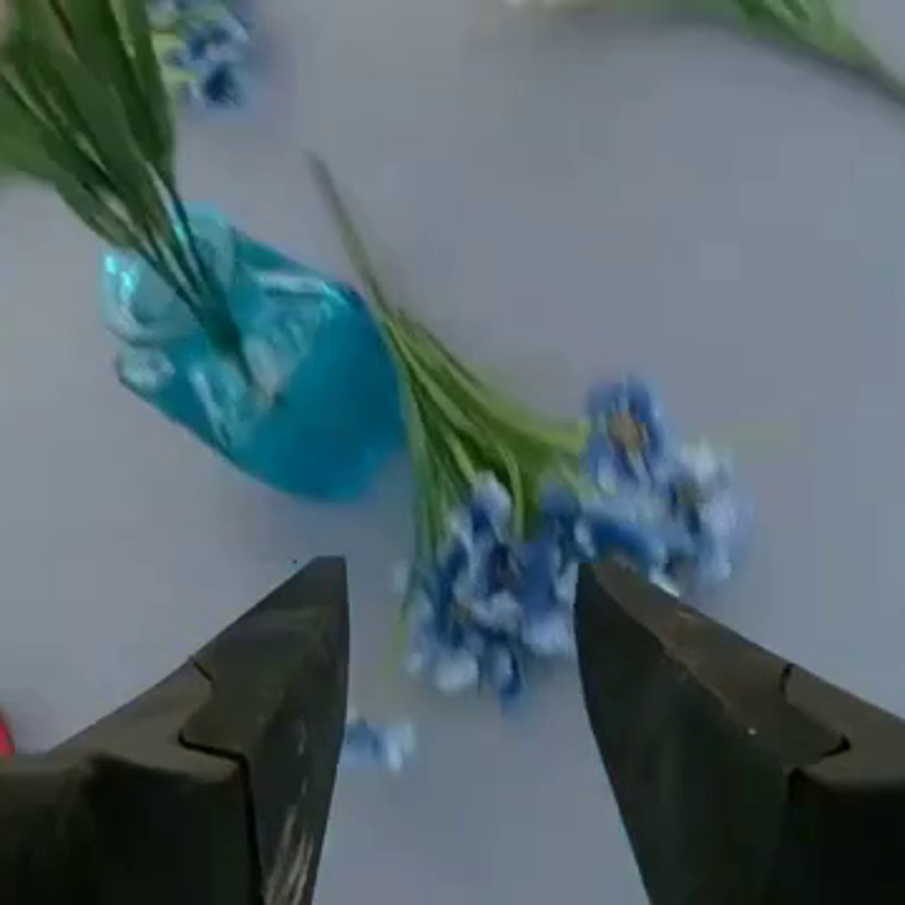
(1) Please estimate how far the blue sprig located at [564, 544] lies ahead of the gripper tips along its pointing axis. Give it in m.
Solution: 0.133 meters
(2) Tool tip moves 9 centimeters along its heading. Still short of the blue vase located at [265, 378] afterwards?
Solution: Yes
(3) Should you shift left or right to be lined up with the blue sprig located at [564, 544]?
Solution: Right
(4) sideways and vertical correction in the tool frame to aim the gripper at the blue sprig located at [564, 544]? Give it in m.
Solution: Right by 0.045 meters and down by 0.059 meters
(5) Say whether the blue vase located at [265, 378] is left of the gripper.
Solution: Yes
